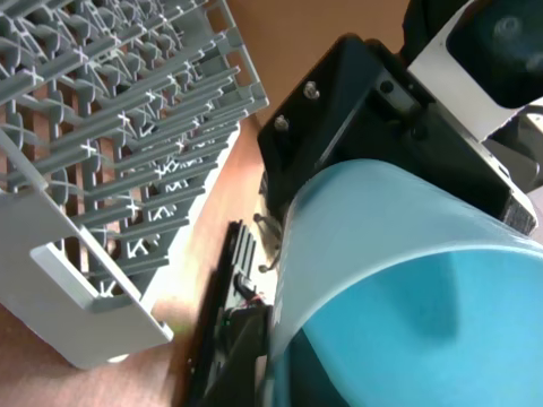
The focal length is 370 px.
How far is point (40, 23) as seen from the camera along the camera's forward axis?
0.354m

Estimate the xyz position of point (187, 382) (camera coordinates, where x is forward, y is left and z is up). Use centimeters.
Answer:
(42.6, 9.8, -20.9)

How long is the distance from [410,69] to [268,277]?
52.3 cm

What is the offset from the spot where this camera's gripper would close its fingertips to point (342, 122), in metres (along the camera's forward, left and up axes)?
(0.050, -0.028, 0.066)

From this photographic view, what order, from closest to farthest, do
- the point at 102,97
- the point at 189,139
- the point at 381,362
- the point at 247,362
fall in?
the point at 247,362 < the point at 381,362 < the point at 102,97 < the point at 189,139

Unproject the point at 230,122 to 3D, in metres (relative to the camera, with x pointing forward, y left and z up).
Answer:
(0.563, 0.063, 0.124)

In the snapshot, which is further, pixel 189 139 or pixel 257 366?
pixel 189 139

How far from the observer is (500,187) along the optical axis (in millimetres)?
156

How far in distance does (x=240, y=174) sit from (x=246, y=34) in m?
0.292

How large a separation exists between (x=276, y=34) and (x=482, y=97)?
665 mm

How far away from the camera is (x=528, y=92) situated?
147 millimetres

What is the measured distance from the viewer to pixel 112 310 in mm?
256

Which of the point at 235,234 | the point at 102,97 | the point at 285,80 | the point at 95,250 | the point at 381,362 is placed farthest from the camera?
the point at 285,80

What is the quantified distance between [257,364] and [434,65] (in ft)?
0.481

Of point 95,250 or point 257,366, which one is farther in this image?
point 95,250

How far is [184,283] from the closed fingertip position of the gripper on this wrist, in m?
0.395

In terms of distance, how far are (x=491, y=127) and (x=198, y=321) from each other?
409 millimetres

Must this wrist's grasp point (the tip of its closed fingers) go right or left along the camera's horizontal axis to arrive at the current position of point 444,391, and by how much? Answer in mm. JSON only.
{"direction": "right", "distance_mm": 55}

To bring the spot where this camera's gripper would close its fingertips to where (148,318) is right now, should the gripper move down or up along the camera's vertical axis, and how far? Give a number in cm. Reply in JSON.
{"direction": "down", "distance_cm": 4.6}

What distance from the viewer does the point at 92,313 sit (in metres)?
0.261

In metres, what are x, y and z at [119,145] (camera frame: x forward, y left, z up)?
(0.397, 0.164, 0.063)

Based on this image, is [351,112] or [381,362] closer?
[381,362]

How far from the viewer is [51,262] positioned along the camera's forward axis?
0.793 feet

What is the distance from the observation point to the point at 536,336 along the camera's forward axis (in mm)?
101

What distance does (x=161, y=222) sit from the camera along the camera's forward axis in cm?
35.5

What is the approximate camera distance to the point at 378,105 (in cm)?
15.7
